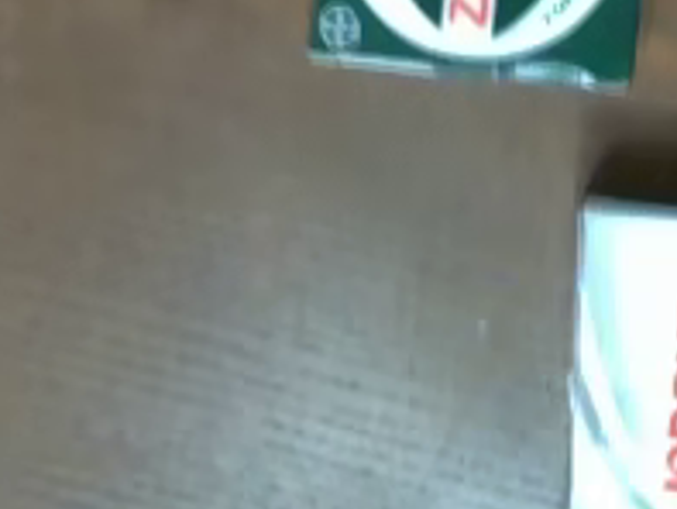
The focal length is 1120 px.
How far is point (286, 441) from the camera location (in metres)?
0.261

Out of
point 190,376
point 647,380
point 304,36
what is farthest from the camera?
point 190,376

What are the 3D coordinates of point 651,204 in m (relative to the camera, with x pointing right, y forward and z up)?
(0.067, 0.234, 0.011)

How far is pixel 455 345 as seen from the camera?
0.249 metres

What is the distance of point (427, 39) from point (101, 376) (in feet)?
0.372

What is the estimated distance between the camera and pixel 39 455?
0.901 ft

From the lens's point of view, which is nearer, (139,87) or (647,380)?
(647,380)

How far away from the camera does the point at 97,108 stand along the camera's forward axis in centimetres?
25.5

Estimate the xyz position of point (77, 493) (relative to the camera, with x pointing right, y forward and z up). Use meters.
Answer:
(-0.060, 0.275, -0.055)

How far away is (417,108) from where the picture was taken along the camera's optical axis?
241 mm

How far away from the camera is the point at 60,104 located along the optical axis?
25.7 cm

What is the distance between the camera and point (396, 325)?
0.251m

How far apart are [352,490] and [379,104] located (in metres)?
0.088

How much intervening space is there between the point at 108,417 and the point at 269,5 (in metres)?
0.102

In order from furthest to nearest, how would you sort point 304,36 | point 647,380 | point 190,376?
point 190,376 > point 304,36 > point 647,380

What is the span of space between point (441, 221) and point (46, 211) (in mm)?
90

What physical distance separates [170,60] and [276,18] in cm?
2.6

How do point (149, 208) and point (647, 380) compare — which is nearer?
point (647, 380)

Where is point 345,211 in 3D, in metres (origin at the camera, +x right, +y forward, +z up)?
(0.002, 0.248, 0.010)

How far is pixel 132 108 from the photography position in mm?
253

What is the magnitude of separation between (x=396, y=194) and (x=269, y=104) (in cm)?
3.4

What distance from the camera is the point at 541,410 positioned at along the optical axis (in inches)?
9.78

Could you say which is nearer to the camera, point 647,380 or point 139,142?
point 647,380
